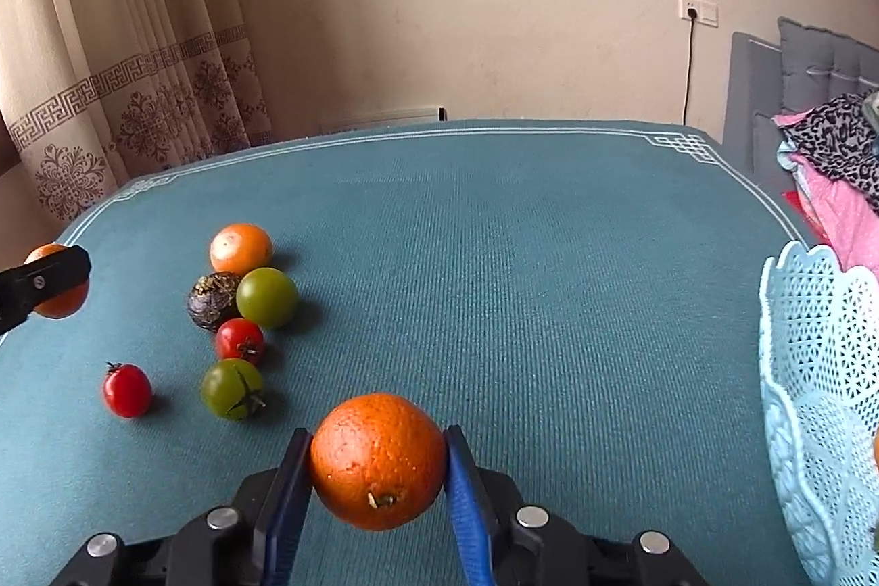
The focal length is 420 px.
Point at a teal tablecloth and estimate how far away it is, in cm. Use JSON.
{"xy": [517, 265], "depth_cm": 23.5}
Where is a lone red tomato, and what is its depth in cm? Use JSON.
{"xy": [128, 391], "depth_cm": 19.1}
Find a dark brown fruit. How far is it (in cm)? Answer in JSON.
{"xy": [211, 301], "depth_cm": 22.9}
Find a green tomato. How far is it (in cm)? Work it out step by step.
Position in the image: (267, 297)
Edges: (253, 321), (283, 272)
Size in pixels = sqrt((283 - 253)^2 + (321 - 272)^2) = 57 px
True size ≈ 3.1 cm
Distance from the camera = focal length * true size / size in pixels = 420 * 3.1 / 57 = 22.8 cm
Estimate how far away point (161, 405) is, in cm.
20.5
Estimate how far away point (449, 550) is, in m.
0.137
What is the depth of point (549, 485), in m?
0.146
